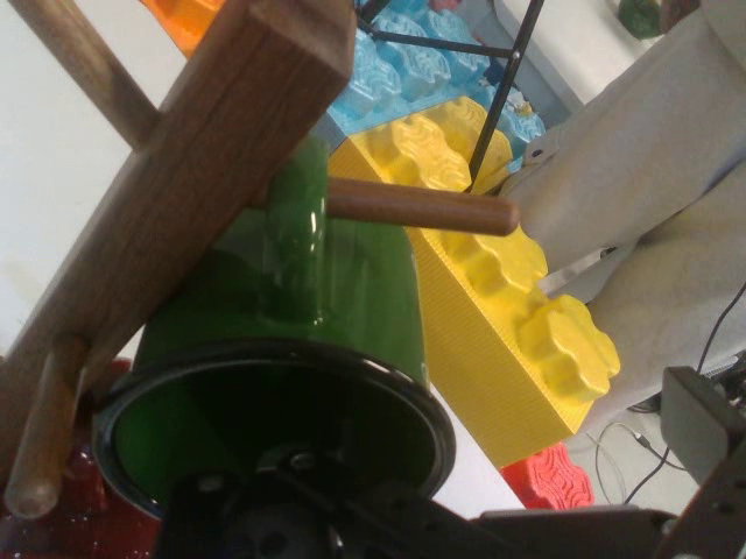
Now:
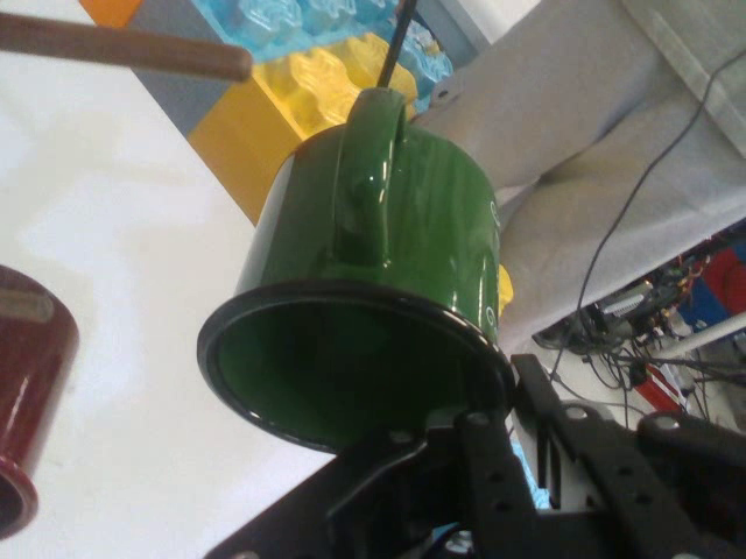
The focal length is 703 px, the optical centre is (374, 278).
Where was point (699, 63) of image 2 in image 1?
out of view
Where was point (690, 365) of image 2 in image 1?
out of view
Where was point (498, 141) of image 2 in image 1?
[597, 201]
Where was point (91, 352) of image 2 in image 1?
hidden
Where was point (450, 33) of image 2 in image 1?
[538, 91]
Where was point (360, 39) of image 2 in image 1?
[455, 102]
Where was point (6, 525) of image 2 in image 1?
out of view
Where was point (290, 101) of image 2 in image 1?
[392, 169]
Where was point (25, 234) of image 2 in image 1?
hidden
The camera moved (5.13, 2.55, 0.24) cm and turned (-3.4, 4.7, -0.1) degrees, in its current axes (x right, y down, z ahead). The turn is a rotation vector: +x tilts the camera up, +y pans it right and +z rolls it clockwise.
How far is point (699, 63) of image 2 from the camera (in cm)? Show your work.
In image 1: out of view, so can't triangulate
Depth ≈ 78.0 cm
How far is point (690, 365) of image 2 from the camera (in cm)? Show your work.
In image 1: out of view, so can't triangulate
Depth ≈ 239.3 cm
